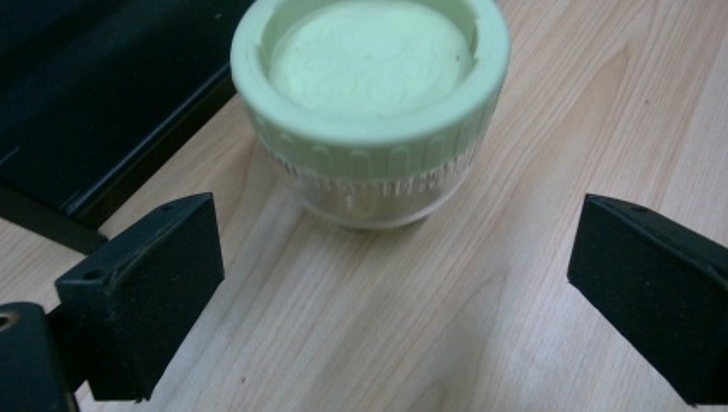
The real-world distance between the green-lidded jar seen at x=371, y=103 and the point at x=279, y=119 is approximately 2.8 cm.
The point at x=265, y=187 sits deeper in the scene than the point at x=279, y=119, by 7.8 cm.
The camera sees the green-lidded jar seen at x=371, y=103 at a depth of 10.5 cm.
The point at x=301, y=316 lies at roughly 14.3 cm from the camera.
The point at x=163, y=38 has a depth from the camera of 20.2 cm.
